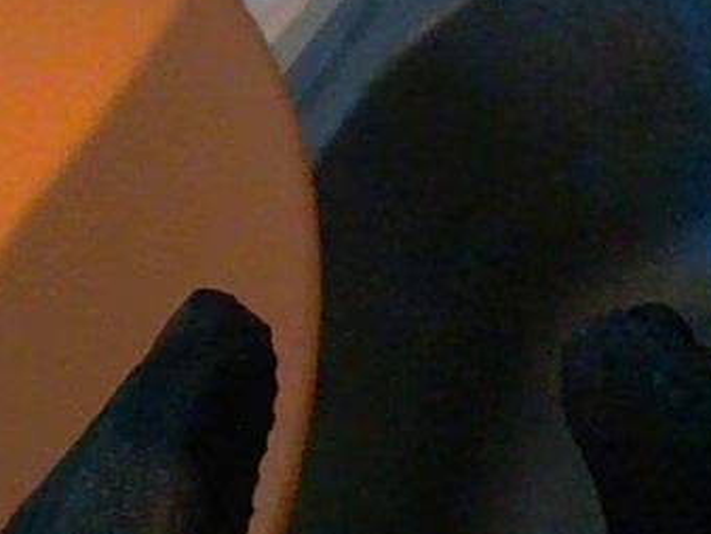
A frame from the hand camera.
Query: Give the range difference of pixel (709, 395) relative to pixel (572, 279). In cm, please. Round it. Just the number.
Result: -27
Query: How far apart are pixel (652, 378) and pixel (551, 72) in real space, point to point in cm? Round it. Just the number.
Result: 26
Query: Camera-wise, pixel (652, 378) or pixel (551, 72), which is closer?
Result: pixel (652, 378)
